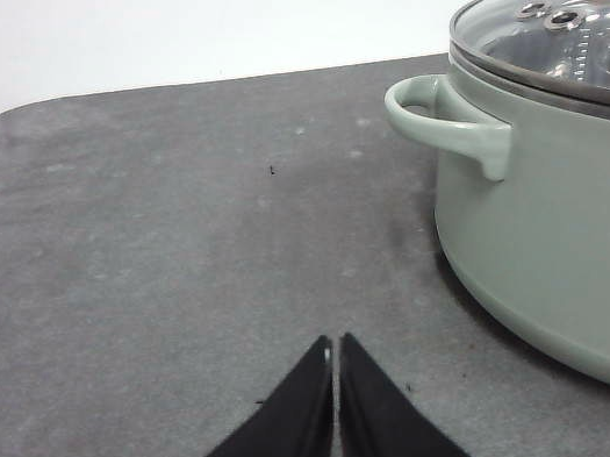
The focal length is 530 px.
**i need the depth for the spot at (x=52, y=308)
Report lengths in centimeters.**
Its depth is about 34.8 centimetres.

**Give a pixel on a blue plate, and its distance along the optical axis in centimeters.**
I don't see the blue plate anywhere in the frame.

**At which pixel can you see the steamer, and how far away, in centimeters?**
(x=583, y=236), 19.5 centimetres

